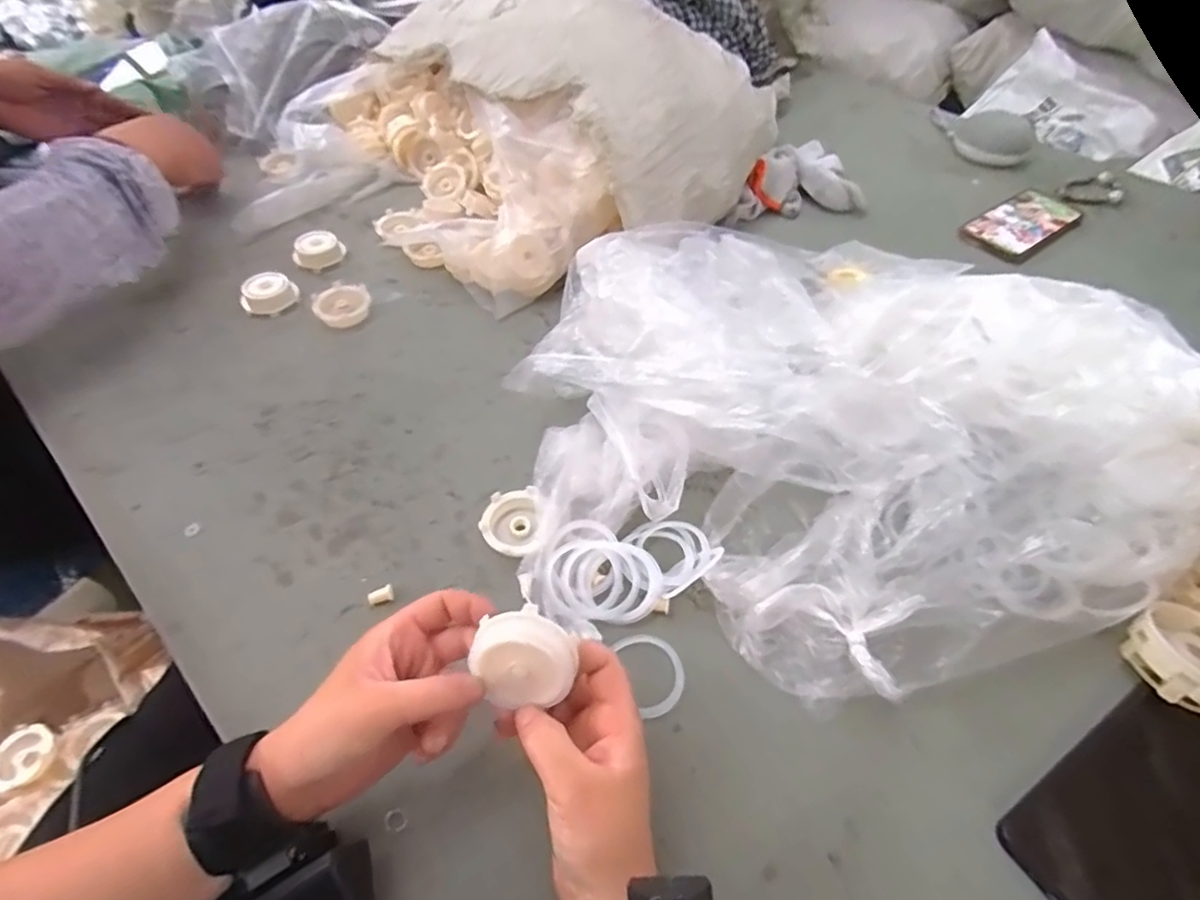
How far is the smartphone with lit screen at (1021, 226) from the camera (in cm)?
73.7
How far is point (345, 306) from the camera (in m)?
0.623
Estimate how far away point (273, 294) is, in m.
0.621
